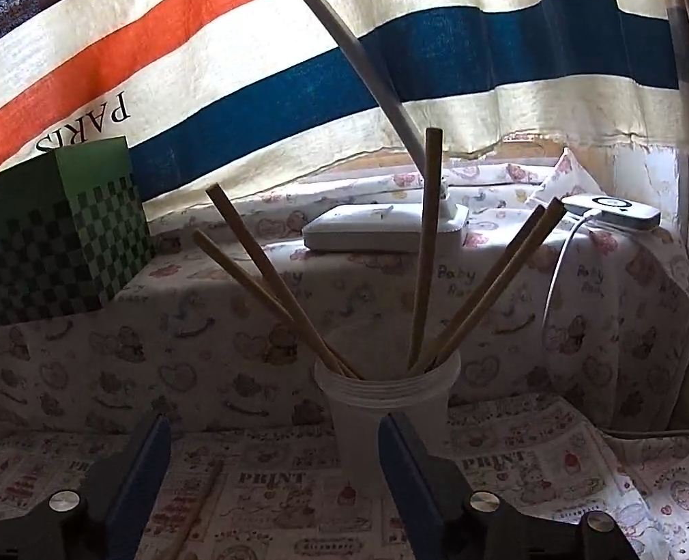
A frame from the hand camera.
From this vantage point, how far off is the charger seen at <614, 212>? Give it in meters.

approx. 0.31 metres

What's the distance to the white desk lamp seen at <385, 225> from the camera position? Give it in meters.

approx. 0.32 metres

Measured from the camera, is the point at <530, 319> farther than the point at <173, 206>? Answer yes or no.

no

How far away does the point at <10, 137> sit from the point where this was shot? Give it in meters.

approx. 0.31 metres

